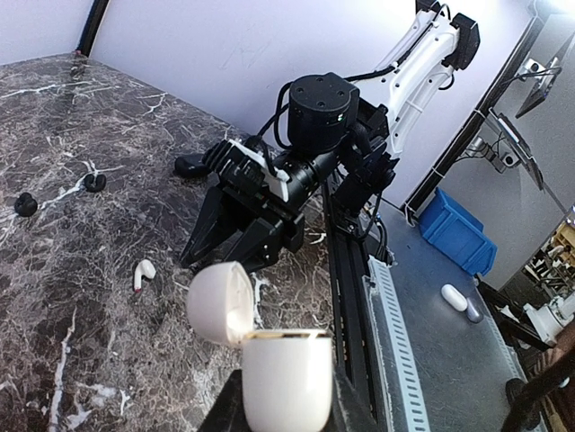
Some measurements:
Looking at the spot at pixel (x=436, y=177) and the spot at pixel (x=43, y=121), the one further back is the spot at pixel (x=436, y=177).
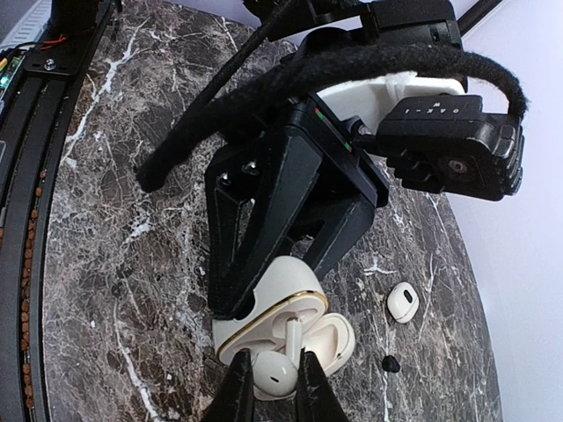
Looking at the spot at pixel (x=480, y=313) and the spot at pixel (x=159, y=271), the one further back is the spot at pixel (x=480, y=313).
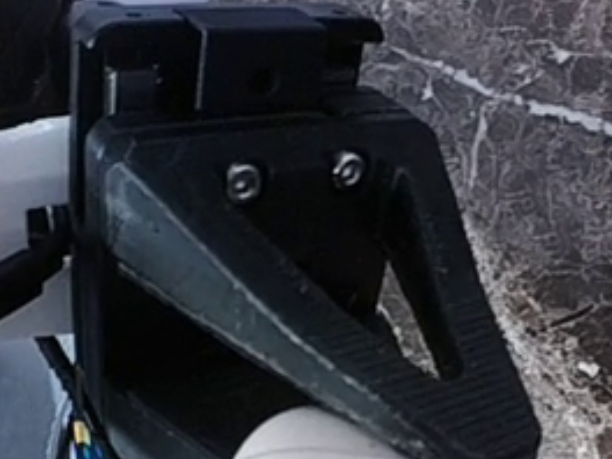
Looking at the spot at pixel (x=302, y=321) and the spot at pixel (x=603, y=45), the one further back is the spot at pixel (x=603, y=45).
